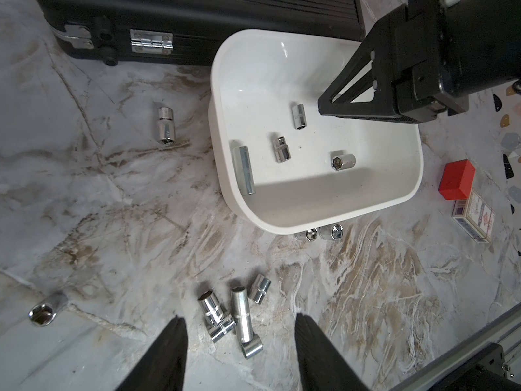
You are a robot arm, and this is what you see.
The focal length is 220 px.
Question: What's the depth to the red block?
Answer: 0.363 m

Question: Please tell me how long the red block is.
Answer: 0.065 m

Question: Report the depth value at the small printed carton.
Answer: 0.379 m

